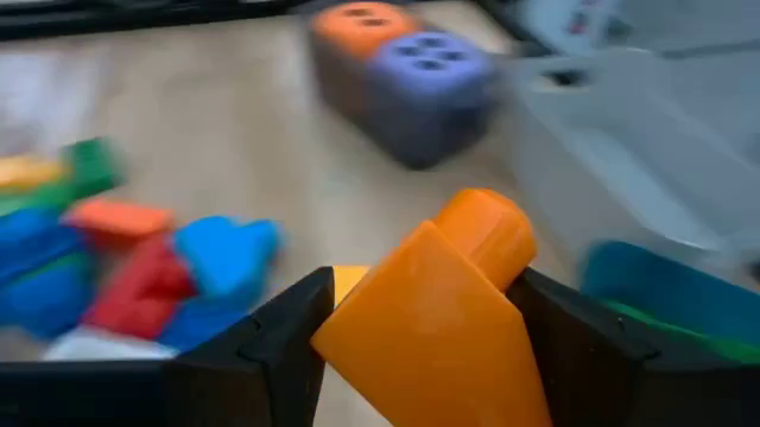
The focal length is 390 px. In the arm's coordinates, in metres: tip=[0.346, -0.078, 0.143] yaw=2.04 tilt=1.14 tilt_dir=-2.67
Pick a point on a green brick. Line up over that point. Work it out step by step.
Green brick: at (96, 177)
Spot straight below the gripper: (418, 282)
Offset right in the picture ~ -0.245 m
Offset up in the picture ~ 0.178 m
Picture right, in the arm's axes = (cos(yaw), sin(yaw)) = (cos(2.04), sin(2.04)) = (-0.452, 0.892)
Picture up, in the arm's axes = (-sin(yaw), cos(yaw)) = (-0.892, -0.452)
Move = offset right * picture right + offset up * picture up = -0.245 * (-0.452, 0.892) + 0.178 * (-0.892, -0.452) = (-0.048, -0.299) m
Target = tip + move = (0.346, -0.078) + (-0.048, -0.299) = (0.298, -0.377) m
Distance to move = sqrt((-0.048)**2 + (-0.299)**2) = 0.303 m
Lined up before the move (within 0.02 m)? 0.303 >= 0.02, so no
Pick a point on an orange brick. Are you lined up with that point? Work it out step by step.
Orange brick: at (116, 223)
Spot straight below the gripper: (418, 282)
Offset right in the picture ~ -0.190 m
Offset up in the picture ~ 0.113 m
Picture right, in the arm's axes = (cos(yaw), sin(yaw)) = (cos(2.04), sin(2.04)) = (-0.452, 0.892)
Picture up, in the arm's axes = (-sin(yaw), cos(yaw)) = (-0.892, -0.452)
Move = offset right * picture right + offset up * picture up = -0.190 * (-0.452, 0.892) + 0.113 * (-0.892, -0.452) = (-0.015, -0.221) m
Target = tip + move = (0.346, -0.078) + (-0.015, -0.221) = (0.331, -0.299) m
Distance to move = sqrt((-0.015)**2 + (-0.221)**2) = 0.222 m
Lined up (within 0.02 m)? 0.222 >= 0.02, so no
